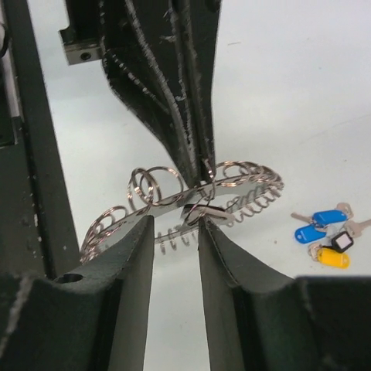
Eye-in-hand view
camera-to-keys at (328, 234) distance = 41.7cm
